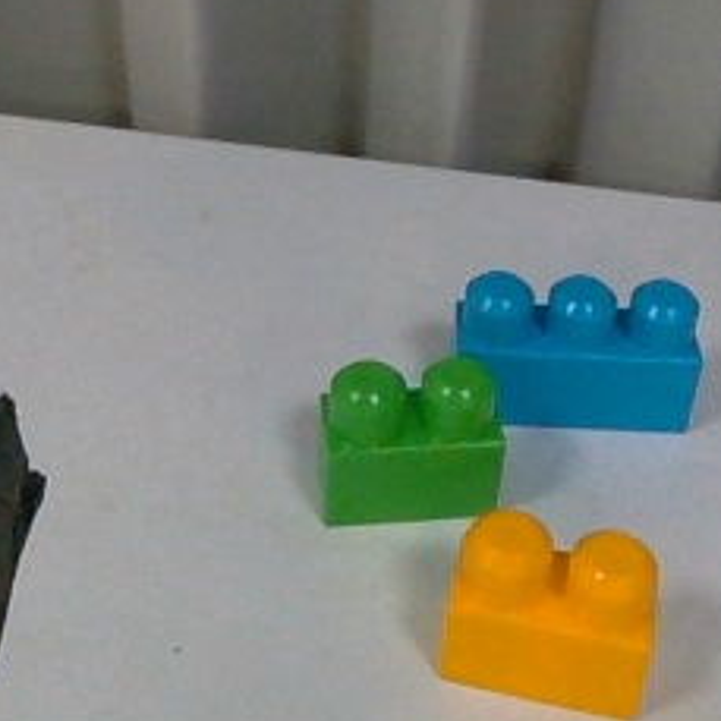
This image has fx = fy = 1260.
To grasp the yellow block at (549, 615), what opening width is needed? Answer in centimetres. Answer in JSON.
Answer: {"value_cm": 6.3}
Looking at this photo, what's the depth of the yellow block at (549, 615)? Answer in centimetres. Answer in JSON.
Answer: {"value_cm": 38.4}
